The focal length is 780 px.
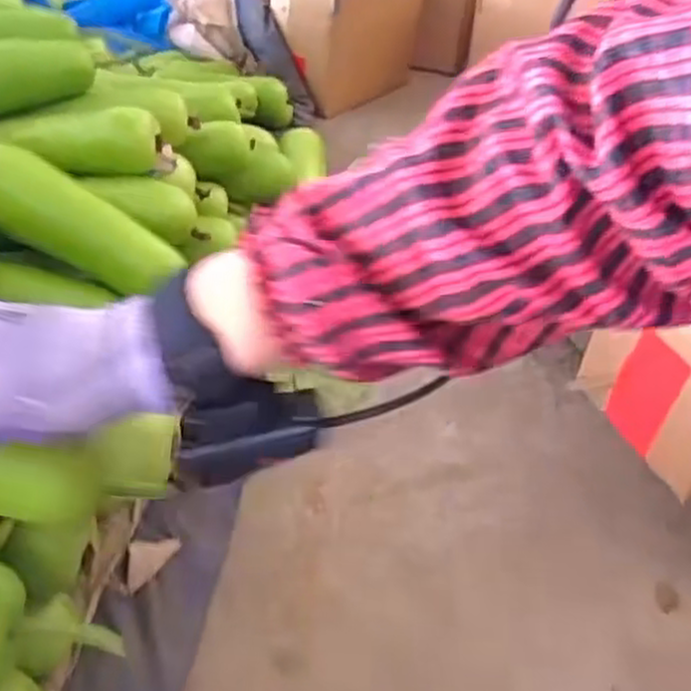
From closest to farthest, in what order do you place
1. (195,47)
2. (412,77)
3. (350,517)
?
1. (350,517)
2. (195,47)
3. (412,77)

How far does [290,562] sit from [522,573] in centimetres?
18.7

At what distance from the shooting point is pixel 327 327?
0.314 meters

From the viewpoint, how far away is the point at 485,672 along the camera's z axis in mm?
581

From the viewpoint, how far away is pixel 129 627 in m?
0.567

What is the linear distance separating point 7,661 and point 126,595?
167 millimetres

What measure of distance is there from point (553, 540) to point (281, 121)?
0.726 metres

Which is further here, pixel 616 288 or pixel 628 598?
pixel 628 598

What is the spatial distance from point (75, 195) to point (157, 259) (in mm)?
92

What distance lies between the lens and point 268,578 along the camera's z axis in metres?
0.601

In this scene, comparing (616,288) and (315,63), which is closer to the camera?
(616,288)

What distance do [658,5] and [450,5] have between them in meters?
1.127

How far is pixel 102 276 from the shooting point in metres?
0.672

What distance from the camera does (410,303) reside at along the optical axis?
1.049ft

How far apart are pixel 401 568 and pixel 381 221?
0.388 meters

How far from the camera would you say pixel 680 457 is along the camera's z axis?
58.9 centimetres

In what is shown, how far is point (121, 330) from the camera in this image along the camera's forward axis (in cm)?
33.2

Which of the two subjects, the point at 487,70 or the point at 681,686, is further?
the point at 681,686

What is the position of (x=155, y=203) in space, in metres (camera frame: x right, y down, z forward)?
(-0.179, -0.135, 0.713)

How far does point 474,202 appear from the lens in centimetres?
30.4

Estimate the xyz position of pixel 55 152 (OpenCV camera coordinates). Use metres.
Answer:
(-0.275, -0.184, 0.709)

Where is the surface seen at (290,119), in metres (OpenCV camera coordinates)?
(-0.085, -0.338, 1.130)

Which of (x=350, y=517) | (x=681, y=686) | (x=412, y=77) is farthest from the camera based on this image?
(x=412, y=77)
